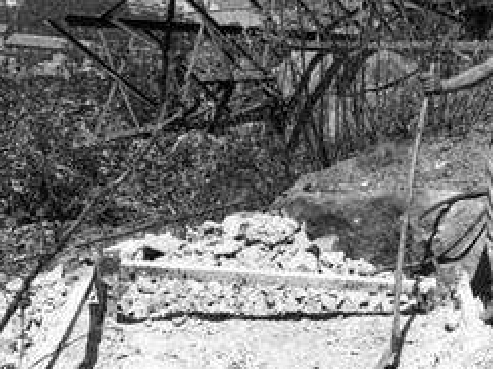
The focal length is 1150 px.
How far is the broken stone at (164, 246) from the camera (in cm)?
688.3
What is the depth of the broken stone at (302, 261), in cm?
671.5
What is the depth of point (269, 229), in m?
6.998
